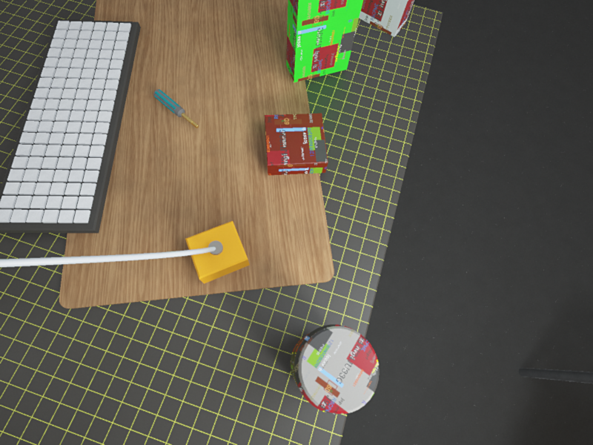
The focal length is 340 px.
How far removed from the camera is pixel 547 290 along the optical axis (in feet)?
4.072

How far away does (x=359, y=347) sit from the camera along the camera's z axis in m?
0.281

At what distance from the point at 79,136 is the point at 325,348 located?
434 mm

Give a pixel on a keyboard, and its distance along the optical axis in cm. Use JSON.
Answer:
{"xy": [70, 130], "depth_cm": 47.6}

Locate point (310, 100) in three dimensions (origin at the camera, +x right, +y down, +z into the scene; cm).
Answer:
(2.3, -19.0, 53.8)

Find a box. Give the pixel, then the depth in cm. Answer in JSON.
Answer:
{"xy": [295, 144], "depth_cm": 47.1}

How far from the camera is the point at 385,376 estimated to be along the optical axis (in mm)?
1114

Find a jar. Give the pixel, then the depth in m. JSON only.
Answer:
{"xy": [335, 368], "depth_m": 0.274}

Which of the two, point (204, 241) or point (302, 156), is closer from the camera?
point (204, 241)

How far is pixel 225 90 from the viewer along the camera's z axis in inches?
21.01

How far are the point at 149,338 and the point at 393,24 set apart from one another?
1.968 ft

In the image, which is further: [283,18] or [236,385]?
[283,18]

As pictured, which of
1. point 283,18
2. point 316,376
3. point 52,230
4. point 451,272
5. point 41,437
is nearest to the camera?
point 316,376

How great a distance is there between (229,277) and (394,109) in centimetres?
35.8

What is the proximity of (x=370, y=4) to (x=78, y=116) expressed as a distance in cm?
48.7

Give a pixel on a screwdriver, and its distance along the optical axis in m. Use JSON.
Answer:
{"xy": [173, 106], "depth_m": 0.501}

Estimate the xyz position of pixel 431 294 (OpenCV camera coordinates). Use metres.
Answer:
(0.477, 0.255, 1.215)

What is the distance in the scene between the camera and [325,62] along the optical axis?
1.735 feet

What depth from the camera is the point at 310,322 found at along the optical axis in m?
0.420

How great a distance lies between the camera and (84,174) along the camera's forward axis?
45.6 cm

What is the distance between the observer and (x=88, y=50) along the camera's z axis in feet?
1.729
